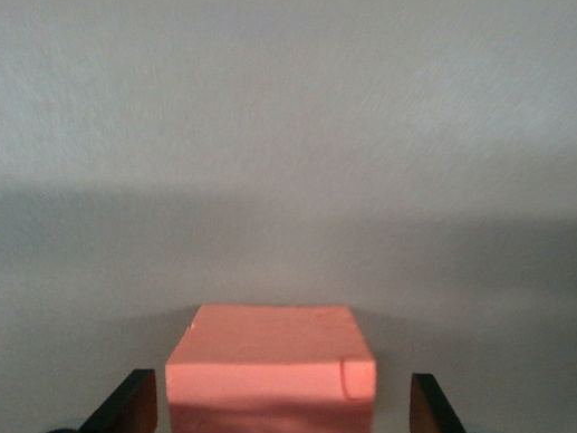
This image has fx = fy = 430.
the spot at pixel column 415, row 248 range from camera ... 18 centimetres
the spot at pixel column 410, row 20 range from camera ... 17 centimetres
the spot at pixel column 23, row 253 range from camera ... 18 centimetres
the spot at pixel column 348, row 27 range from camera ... 17 centimetres
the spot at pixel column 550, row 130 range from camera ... 18 centimetres
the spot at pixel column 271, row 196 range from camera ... 18 centimetres
